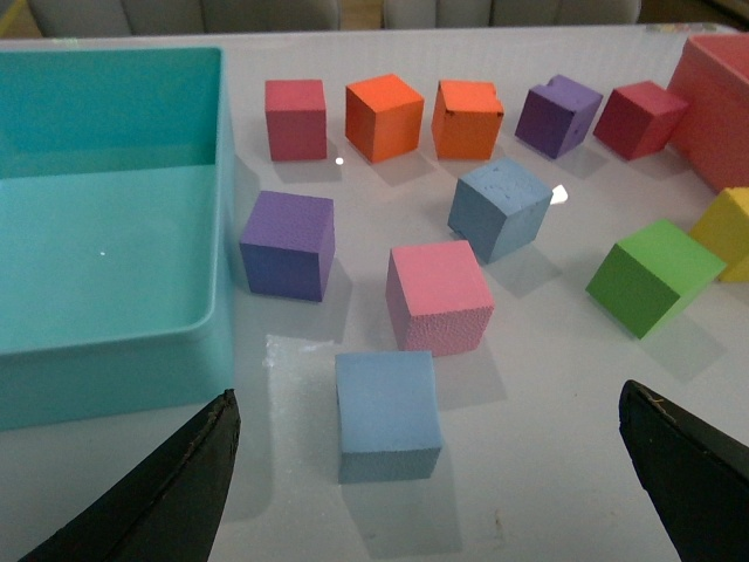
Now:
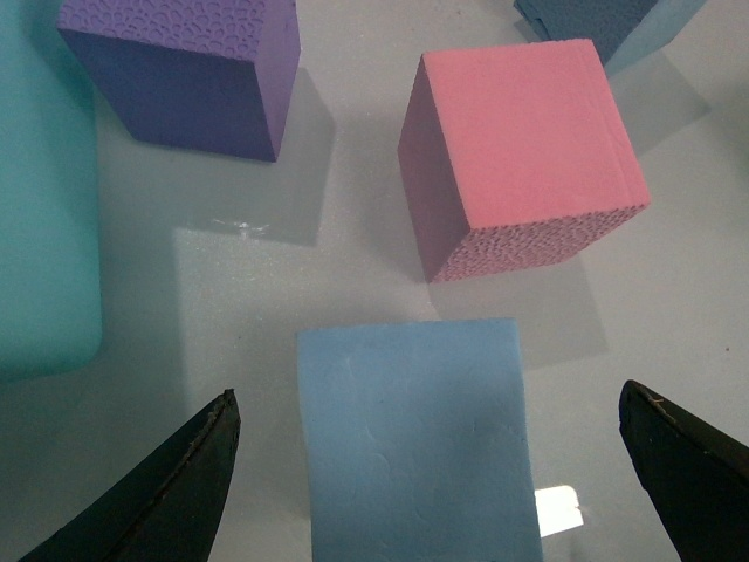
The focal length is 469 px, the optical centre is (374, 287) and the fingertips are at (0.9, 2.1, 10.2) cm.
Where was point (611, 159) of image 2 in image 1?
[475, 288]
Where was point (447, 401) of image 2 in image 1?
[400, 381]
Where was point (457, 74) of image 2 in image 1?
[405, 256]
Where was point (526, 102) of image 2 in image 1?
[437, 266]
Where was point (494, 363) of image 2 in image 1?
[421, 367]
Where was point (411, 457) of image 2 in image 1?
[384, 403]
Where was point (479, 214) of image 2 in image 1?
[414, 310]
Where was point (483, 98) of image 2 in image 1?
[417, 265]
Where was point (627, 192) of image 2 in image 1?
[483, 300]
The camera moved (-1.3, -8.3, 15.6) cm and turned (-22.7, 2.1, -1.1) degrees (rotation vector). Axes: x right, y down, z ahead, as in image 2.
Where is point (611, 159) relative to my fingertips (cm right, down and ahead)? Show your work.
Match in image 1: (475, 288)
Lens distortion: small
Corrected for the turn = (475, 288) rotated by (22.7, -2.1, 1.1) degrees = (466, 95)
Disparity in x = 466 - 611 = -145 px
Pixels from centre = 466 - 374 = 92 px
Depth = (focal length * move right - pixels from centre * move ahead) / disparity = (469 * (-1.3) - 92 * 15.6) / (-145) = (-609.7 - 1435.2) / (-145) = -2044.9 / (-145) = 14.1 cm
Right of the camera = (x - centre x) * depth / focal length = (611 - 374) * 14.1 / 469 = 7.1 cm
Down from the camera = (y - centre y) * depth / focal length = (159 - 287) * 14.1 / 469 = -3.8 cm
From the fingertips = (right, down, depth) - fingertips = (7.1, -3.8, 14.1) - (0.9, 2.1, 10.2) = (6.2, -5.9, 3.9) cm
If I closed now, would that point be between the fingertips? no
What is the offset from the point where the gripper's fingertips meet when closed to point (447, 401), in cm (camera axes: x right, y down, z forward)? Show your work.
Match in image 1: (400, 381)
Lens distortion: small
Corrected for the turn = (400, 381) rotated by (22.7, -2.1, 1.1) degrees = (383, 193)
Disparity in y = 193 - 401 = -208 px
Pixels from centre = 193 - 287 = -94 px
Depth = (focal length * move down - pixels from centre * move ahead) / disparity = (469 * (-8.3) - (-94) * 15.6) / (-208) = (-3892.7 - (-1466.4)) / (-208) = -2426.3 / (-208) = 11.7 cm
Right of the camera = (x - centre x) * depth / focal length = (447 - 374) * 11.7 / 469 = 1.8 cm
Down from the camera = (y - centre y) * depth / focal length = (401 - 287) * 11.7 / 469 = 2.8 cm
From the fingertips = (right, down, depth) - fingertips = (1.8, 2.8, 11.7) - (0.9, 2.1, 10.2) = (0.9, 0.7, 1.5) cm
If I closed now, would that point be between the fingertips? maybe
